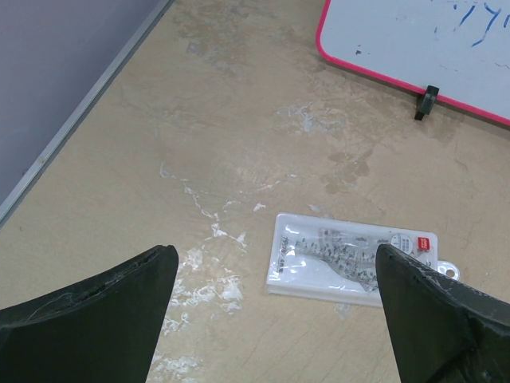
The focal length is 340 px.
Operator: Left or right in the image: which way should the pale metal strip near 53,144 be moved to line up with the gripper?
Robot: Right
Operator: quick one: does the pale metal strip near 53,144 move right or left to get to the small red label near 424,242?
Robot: Right
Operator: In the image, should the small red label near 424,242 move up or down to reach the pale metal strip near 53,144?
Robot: Up
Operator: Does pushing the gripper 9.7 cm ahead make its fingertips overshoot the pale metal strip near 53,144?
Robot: No
